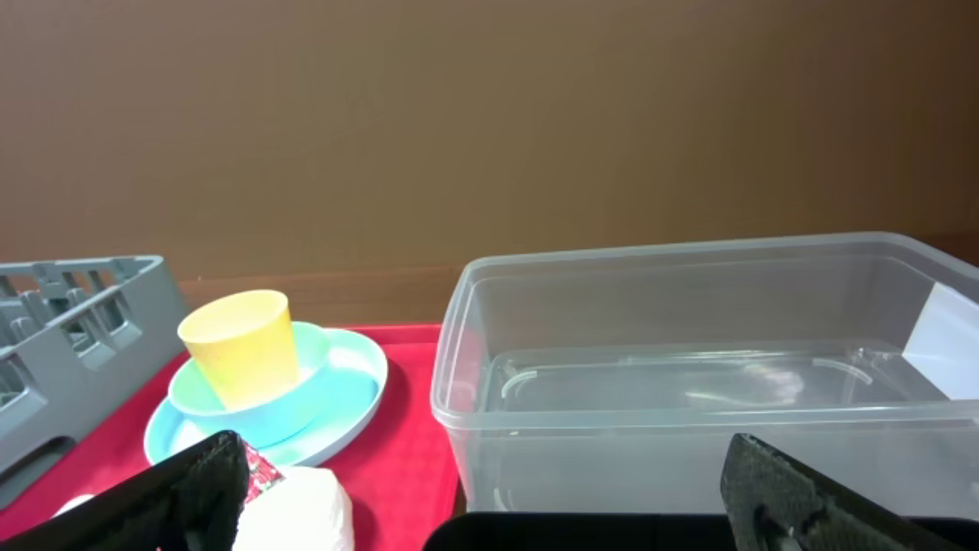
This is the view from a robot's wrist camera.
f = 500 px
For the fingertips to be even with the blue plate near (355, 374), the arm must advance 271mm.
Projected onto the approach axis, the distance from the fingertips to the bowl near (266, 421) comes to 193mm.
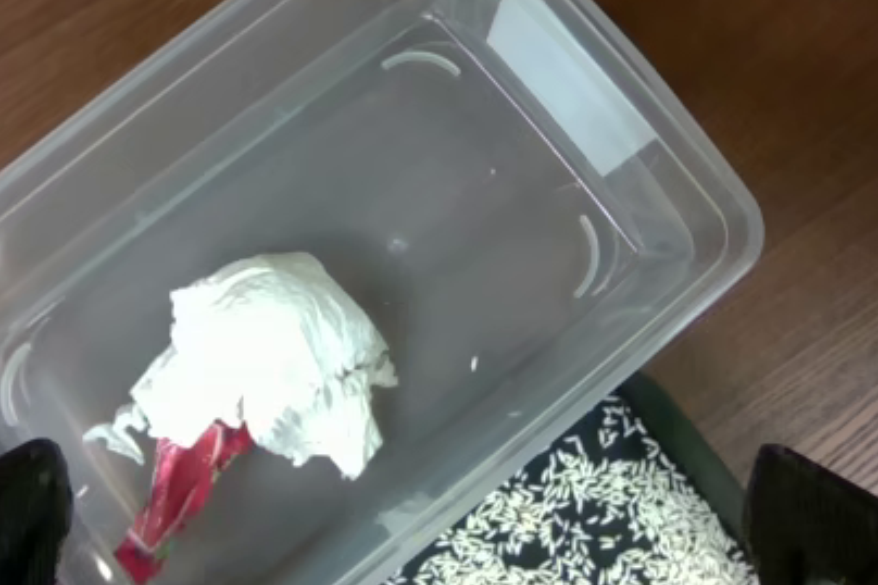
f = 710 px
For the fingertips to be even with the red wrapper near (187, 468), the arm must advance 156mm.
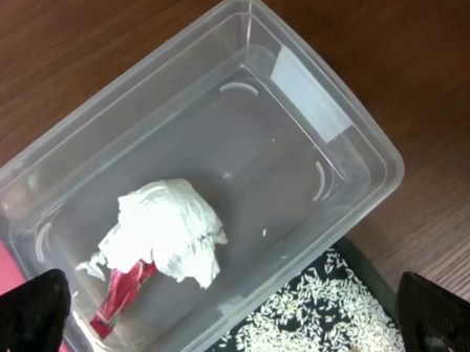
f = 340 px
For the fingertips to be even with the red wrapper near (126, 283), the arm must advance 156mm.
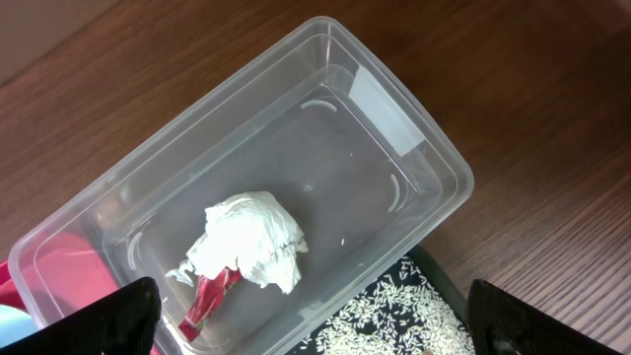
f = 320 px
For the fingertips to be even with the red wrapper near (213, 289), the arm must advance 157mm.
